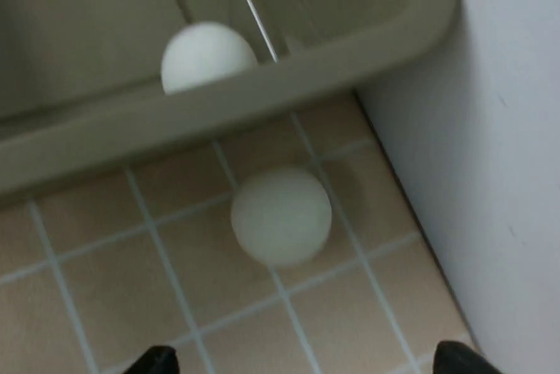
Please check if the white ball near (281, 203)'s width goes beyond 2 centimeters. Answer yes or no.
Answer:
Yes
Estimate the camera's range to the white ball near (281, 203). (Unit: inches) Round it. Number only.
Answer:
9
